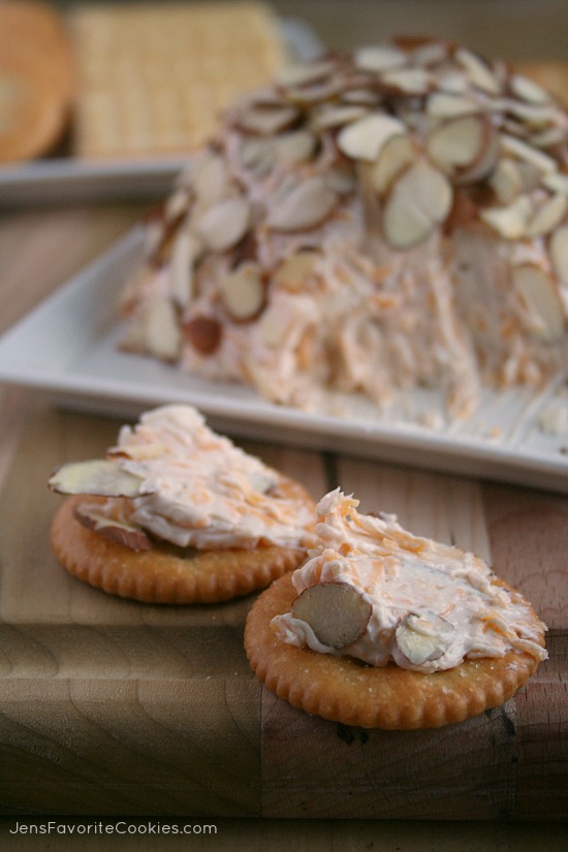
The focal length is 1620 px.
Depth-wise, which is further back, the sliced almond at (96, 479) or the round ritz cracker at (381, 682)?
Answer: I think the sliced almond.
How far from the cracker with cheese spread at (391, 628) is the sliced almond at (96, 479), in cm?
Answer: They're about 6.7 cm apart.
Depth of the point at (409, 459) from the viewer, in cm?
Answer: That's 32.2 cm.
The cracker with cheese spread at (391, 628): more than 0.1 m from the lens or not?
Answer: yes
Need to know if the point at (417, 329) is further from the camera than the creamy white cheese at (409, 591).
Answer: yes
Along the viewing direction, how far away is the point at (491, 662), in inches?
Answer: About 9.9 in.
